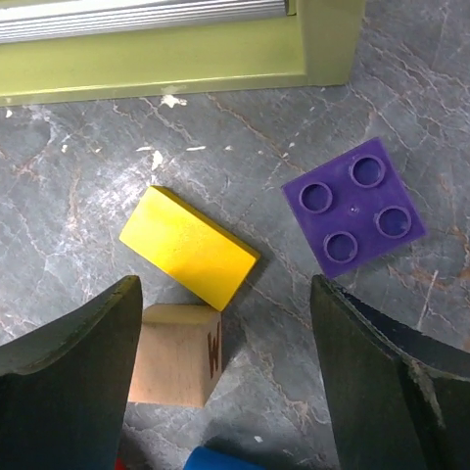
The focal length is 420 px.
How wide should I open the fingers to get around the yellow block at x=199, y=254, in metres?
~0.026 metres.
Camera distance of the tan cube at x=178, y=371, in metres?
~0.142 metres.
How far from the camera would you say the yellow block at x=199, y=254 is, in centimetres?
~16.1 centimetres.
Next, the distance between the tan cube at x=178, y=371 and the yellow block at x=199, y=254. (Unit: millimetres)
~43 millimetres.
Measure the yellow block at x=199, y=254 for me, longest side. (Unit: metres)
~0.050 metres.
